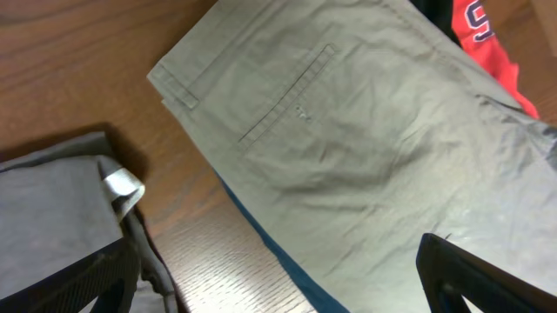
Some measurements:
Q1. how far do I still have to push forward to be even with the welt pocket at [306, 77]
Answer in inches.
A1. Approximately 8.5 inches.

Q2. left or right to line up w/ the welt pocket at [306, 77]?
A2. Right.

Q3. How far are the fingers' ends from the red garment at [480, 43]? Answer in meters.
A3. Approximately 0.387 meters.

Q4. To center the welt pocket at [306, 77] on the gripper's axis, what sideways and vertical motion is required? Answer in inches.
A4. 1.1 inches right / 1.0 inches up.

